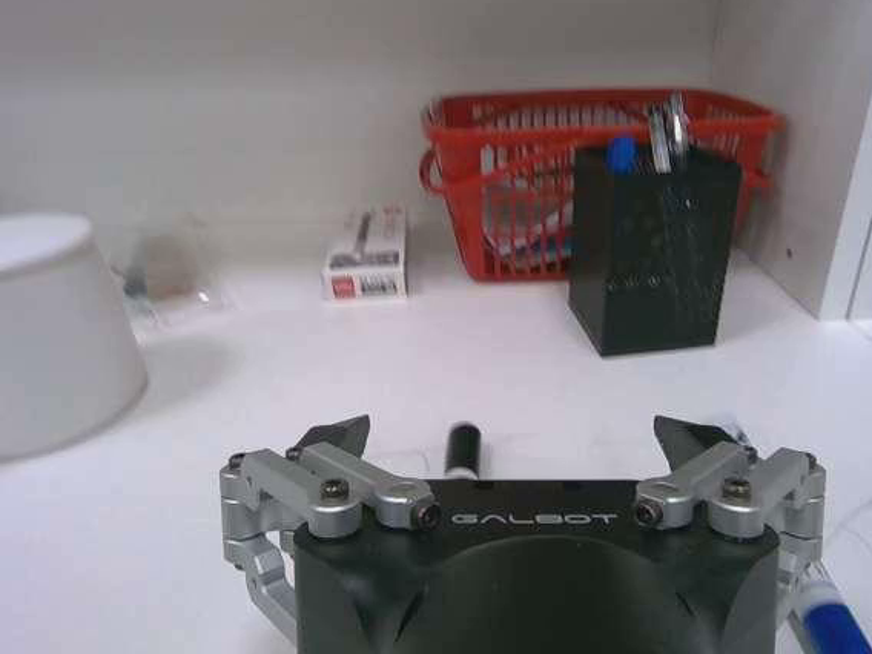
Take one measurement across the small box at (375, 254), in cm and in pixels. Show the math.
Real span ≈ 5.8 cm
Edges: (327, 254), (406, 254)
Apparent span = 406 - 327 = 79 px
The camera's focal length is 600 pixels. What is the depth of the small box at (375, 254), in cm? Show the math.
Depth = focal length × real span / apparent span = 600 × 5.8 / 79 = 44.1 cm
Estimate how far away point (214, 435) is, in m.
0.30
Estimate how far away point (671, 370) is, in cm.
33.9
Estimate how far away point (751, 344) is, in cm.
36.0
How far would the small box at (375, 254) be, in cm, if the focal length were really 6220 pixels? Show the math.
Depth = focal length × real span / apparent span = 6220 × 5.8 / 79 = 456.7 cm
